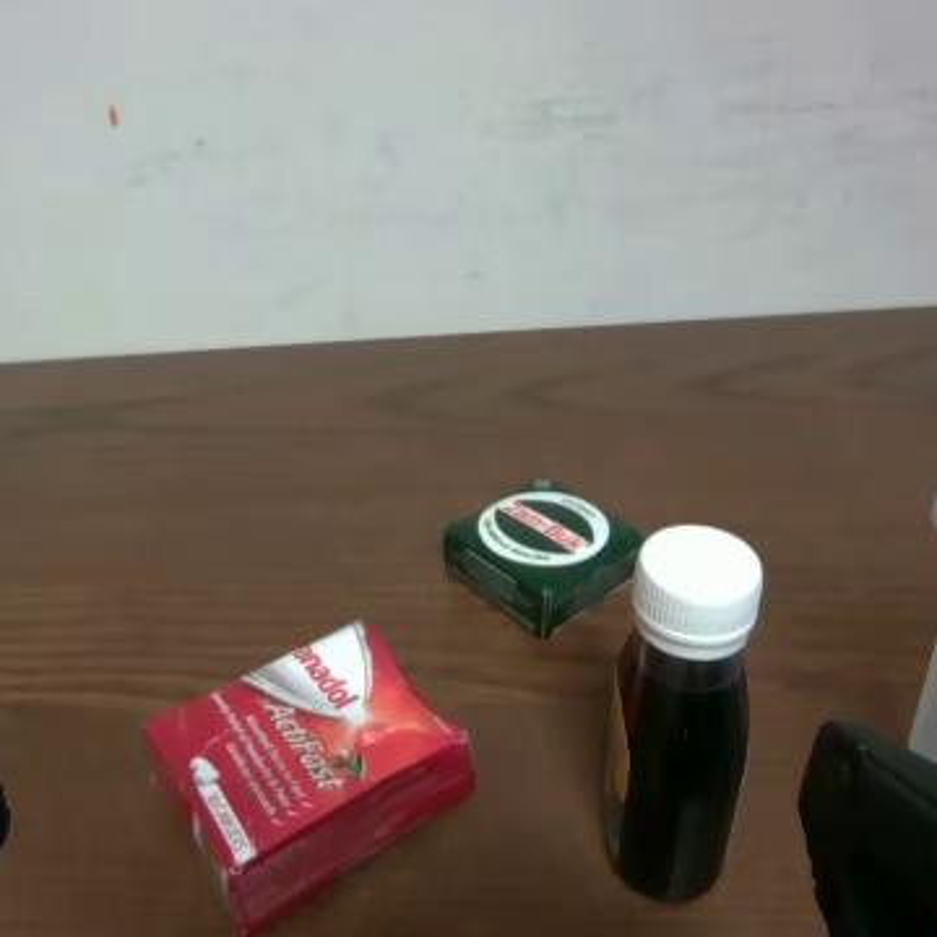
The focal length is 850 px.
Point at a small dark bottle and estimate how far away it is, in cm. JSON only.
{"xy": [678, 730], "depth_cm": 21.7}
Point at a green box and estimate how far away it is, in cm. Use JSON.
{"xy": [540, 550], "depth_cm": 35.7}
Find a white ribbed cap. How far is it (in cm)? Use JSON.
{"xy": [696, 568], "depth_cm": 20.7}
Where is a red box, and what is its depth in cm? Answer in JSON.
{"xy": [308, 758], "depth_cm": 26.2}
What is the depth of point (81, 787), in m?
0.306
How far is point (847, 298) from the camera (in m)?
0.590
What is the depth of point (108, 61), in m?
0.545
